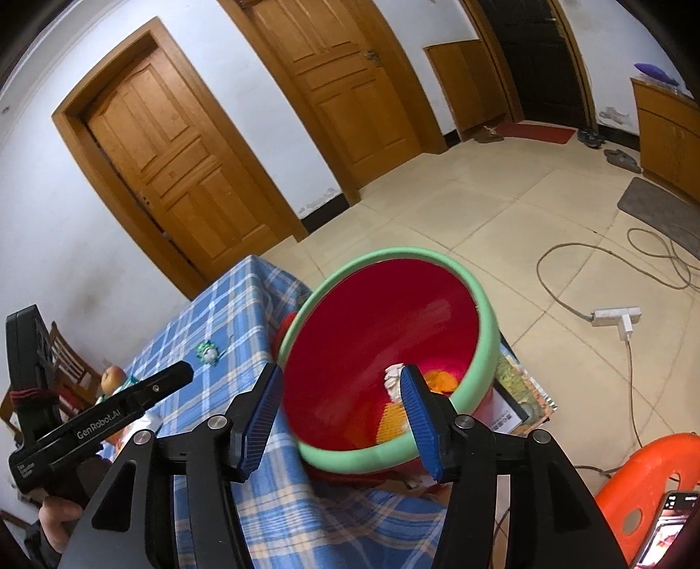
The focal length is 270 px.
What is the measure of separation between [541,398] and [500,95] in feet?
8.84

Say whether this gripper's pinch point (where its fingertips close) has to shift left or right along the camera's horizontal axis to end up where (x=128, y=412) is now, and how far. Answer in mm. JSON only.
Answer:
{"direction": "left", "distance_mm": 125}

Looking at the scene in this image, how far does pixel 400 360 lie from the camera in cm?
43.7

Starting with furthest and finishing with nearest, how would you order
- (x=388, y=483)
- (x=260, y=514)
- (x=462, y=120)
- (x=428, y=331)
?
1. (x=462, y=120)
2. (x=428, y=331)
3. (x=388, y=483)
4. (x=260, y=514)

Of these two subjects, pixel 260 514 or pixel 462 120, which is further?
pixel 462 120

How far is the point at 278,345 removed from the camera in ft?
1.09

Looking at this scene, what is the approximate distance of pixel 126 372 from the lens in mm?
482

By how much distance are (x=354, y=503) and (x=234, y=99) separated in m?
1.84

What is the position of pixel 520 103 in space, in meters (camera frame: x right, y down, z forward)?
(1.678, -1.858, 1.636)

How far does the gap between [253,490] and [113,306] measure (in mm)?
2129

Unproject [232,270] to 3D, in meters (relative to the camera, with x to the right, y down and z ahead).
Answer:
(-0.222, -0.058, 0.502)

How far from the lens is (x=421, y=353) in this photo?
0.43 metres

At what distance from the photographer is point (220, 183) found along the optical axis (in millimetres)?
1633

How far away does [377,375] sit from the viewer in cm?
43.7

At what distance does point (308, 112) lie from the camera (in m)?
1.41

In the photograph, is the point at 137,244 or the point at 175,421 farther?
the point at 137,244

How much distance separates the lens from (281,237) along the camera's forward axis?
1978mm

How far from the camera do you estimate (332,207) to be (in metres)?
1.80

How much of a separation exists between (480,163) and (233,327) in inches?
71.00

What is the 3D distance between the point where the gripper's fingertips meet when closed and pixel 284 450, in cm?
10.5

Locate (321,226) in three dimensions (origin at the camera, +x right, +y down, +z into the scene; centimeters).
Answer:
(-16.0, -51.5, 184.6)

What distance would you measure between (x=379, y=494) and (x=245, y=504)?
0.16 m

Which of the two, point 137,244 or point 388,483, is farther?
point 137,244

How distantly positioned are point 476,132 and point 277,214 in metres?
1.84

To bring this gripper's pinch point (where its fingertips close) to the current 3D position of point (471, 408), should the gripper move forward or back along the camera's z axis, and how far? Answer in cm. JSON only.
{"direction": "forward", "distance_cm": 3.2}

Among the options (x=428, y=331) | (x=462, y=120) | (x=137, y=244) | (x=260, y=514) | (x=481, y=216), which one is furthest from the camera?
(x=462, y=120)

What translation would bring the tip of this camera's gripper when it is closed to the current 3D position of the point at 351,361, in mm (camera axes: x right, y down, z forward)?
(11, 57, 273)
